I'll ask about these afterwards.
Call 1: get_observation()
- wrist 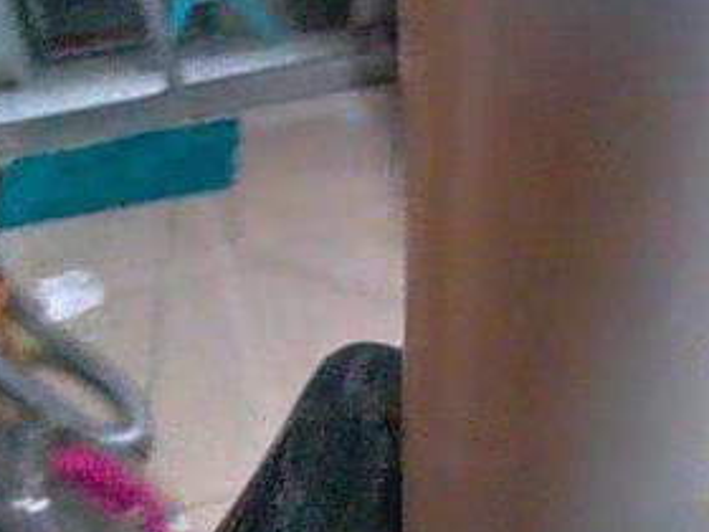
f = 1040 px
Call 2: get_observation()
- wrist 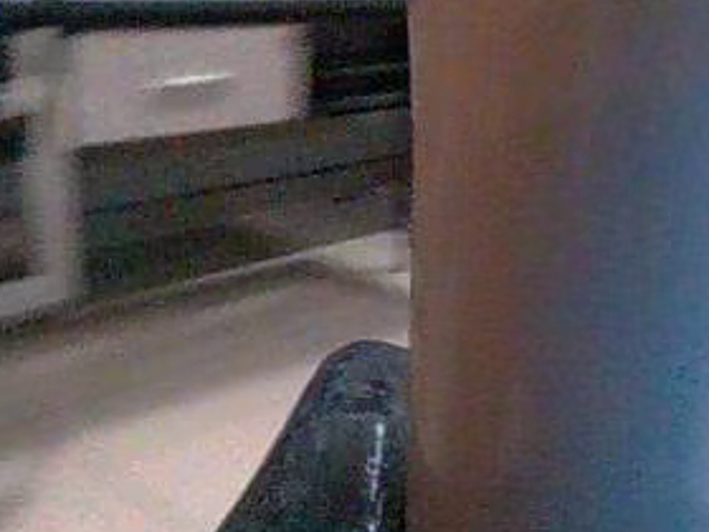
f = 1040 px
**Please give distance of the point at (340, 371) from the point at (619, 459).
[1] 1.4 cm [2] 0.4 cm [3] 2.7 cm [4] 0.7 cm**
3

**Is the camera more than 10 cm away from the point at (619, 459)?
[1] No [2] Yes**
1

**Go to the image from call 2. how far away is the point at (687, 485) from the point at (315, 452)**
2.4 cm

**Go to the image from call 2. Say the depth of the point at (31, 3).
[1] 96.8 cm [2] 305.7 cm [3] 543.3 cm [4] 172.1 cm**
1

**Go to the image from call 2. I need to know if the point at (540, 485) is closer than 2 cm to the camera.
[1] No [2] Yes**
1

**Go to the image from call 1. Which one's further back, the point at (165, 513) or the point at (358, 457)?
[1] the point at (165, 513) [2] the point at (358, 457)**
1

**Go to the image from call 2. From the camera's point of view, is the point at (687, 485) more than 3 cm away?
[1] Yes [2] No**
1

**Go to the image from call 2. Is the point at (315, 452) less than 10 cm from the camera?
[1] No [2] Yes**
2

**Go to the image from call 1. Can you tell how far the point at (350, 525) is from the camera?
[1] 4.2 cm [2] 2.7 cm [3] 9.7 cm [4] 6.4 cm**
4

